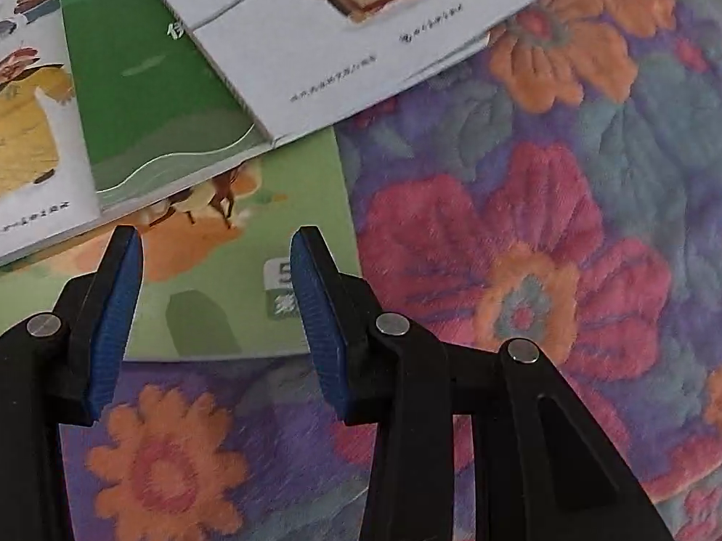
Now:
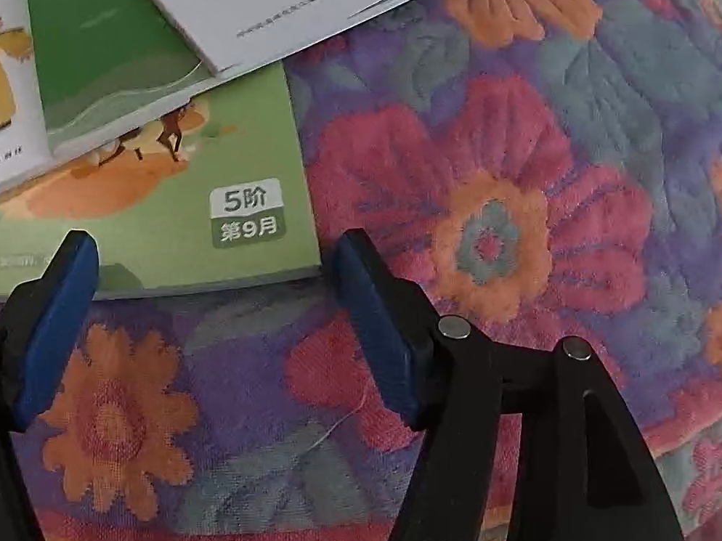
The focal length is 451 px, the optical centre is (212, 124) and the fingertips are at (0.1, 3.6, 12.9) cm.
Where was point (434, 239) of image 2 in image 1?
[477, 310]
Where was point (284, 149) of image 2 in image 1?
[336, 219]
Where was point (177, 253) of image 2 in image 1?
[231, 323]
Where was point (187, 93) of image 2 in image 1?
[239, 157]
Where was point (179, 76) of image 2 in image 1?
[232, 140]
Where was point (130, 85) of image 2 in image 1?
[181, 147]
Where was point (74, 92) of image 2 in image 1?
[122, 149]
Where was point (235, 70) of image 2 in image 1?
[289, 136]
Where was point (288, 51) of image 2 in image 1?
[340, 116]
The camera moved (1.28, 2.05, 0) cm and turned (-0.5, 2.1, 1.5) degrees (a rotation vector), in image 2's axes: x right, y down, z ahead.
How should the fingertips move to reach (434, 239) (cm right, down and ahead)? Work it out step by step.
Match in image 1: (477, 310)
Lens distortion: too large to triangulate
Estimated depth ≈ 11.3 cm
Right of the camera ≈ 6.3 cm
Down from the camera ≈ 3.2 cm
From the fingertips = (right, down, depth) - fingertips = (6.3, 3.2, 11.3) - (0.1, 3.6, 12.9) = (6.2, -0.4, -1.6) cm
Between the fingers? no
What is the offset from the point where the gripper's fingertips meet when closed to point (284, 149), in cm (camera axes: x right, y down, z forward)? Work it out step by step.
Match in image 1: (336, 219)
Lens distortion: small
Without the rotation = (336, 219) rotated by (0.5, -2.1, -1.5) degrees = (321, 211)
Parallax in y = 211 - 149 = 62 px
Pixels from centre = 211 - 124 = 87 px
Depth = (focal length · move down - pixels from centre · move ahead) / parallax = (451 · 2.05 - 87 · 0) / 62 = (924.55 - 0) / 62 = 924.55 / 62 = 14.9 cm
Right of the camera = (x - centre x) · depth / focal length = (284 - 212) · 14.9 / 451 = 2.4 cm
Down from the camera = (y - centre y) · depth / focal length = (149 - 124) · 14.9 / 451 = 0.8 cm
From the fingertips = (right, down, depth) - fingertips = (2.4, 0.8, 14.9) - (0.1, 3.6, 12.9) = (2.3, -2.8, 2.0) cm
Between the fingers? no
